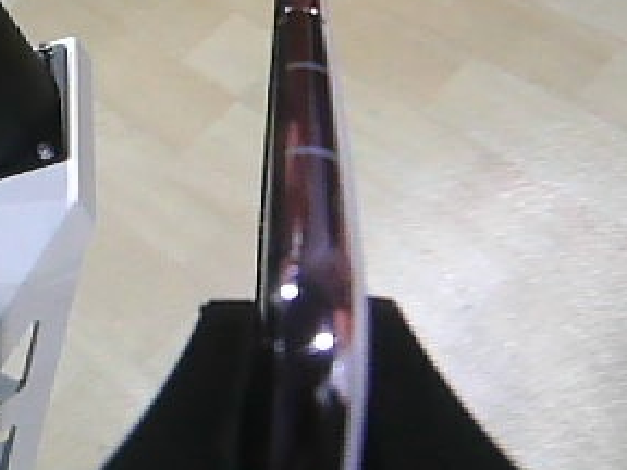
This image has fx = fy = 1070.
z offset the phone at (303,170) from the surface at (266,429): 0.03m
camera range to the surface at (419,103): 1.48m
range to the surface at (236,125): 1.52m
farther from lens, the surface at (192,172) or the surface at (625,273): the surface at (192,172)
the surface at (203,273) distance to camera: 1.41m
distance between the surface at (192,172) and the phone at (303,170): 1.38m
depth to the surface at (101,388): 1.35m
